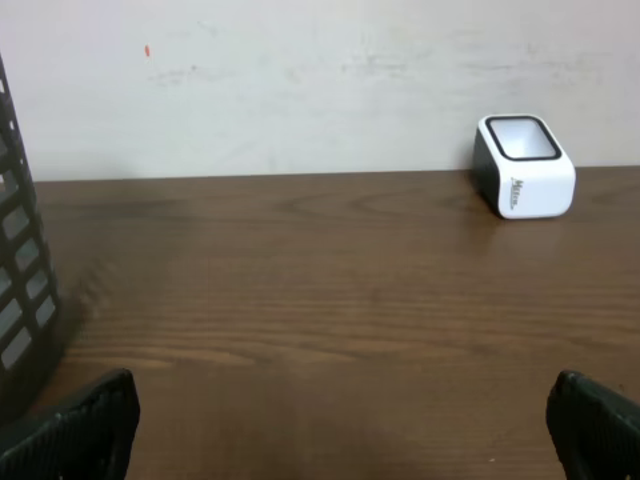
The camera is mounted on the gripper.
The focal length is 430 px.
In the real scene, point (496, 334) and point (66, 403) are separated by thirty-two centimetres, point to point.
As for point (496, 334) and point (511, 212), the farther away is point (511, 212).
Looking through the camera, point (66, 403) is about eight centimetres away.
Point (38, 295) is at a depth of thirty centimetres.
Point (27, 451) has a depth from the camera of seven centimetres.
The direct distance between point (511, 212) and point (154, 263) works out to thirty-eight centimetres.
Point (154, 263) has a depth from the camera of forty-four centimetres.
